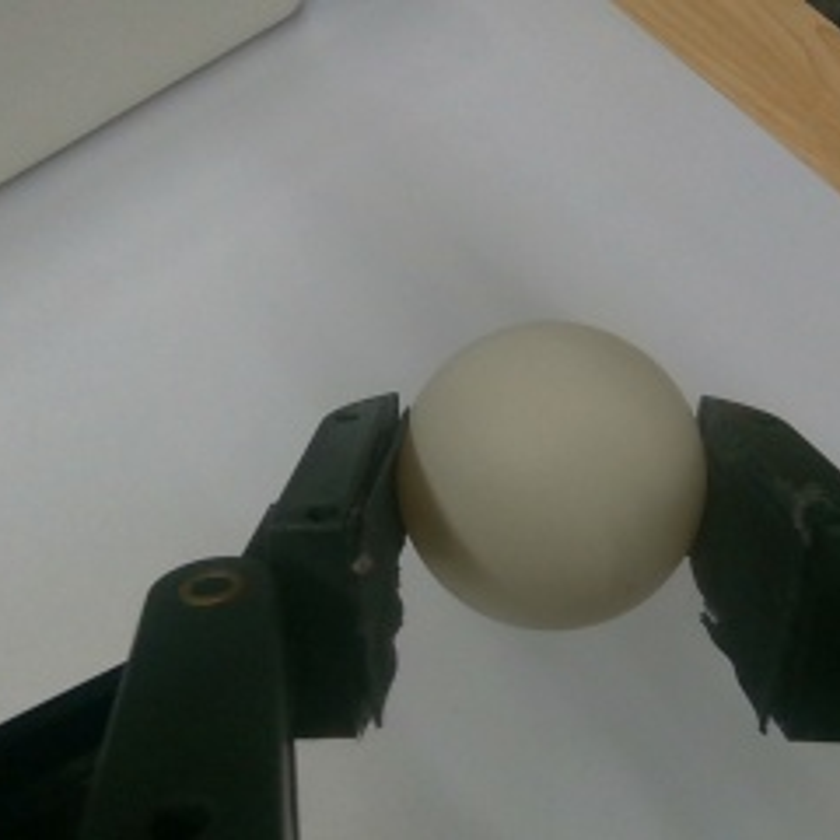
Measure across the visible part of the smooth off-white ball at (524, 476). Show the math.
Actual size ≈ 3.8 cm
Opposite edges: (397, 476), (701, 476)
Size in pixels = 701 − 397 = 304 px
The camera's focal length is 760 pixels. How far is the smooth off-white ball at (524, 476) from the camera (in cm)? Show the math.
Depth = focal length × actual size ÷ size in pixels = 760 × 3.8 ÷ 304 = 9.5 cm
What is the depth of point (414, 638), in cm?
23.1
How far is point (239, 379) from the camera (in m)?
0.256
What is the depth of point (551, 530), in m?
0.090
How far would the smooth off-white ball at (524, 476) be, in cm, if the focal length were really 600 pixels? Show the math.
Depth = focal length × actual size ÷ size in pixels = 600 × 3.8 ÷ 304 = 7.5 cm
